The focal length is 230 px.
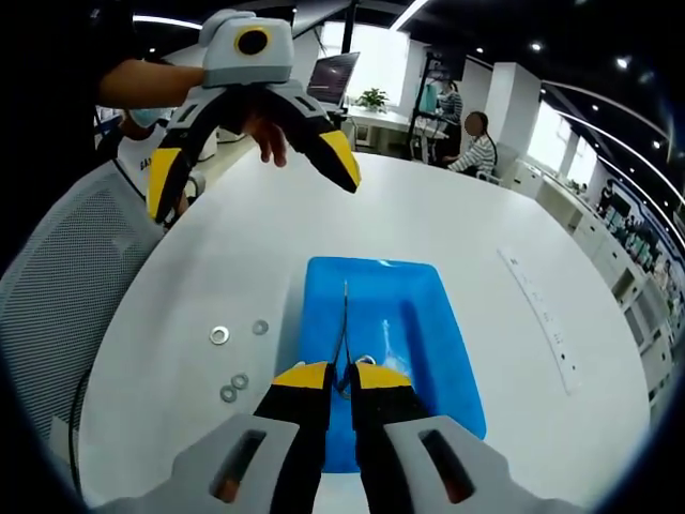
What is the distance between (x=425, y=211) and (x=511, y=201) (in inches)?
18.48

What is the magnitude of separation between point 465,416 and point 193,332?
24.2cm

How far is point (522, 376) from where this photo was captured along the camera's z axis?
0.172 meters

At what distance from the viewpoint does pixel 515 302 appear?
10.16 inches

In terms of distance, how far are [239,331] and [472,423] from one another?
207mm

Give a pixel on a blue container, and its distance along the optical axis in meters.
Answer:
[401,322], 0.218 meters

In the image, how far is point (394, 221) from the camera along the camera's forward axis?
368mm

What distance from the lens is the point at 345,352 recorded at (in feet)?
0.616

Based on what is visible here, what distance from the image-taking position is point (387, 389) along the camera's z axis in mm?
79

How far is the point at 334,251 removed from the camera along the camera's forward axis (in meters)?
0.292

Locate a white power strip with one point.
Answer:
(541, 315)

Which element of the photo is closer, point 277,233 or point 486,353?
point 486,353

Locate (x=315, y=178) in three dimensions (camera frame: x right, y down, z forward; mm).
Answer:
(-62, -181, 465)

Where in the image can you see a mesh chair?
[64, 278]

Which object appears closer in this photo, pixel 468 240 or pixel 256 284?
pixel 256 284

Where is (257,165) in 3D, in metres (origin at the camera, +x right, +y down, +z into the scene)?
(-0.218, -0.243, 0.505)

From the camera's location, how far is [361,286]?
0.219 metres

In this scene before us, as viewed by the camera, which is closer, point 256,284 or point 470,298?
point 256,284

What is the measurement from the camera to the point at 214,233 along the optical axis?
0.288 m

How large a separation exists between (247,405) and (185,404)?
0.189 feet
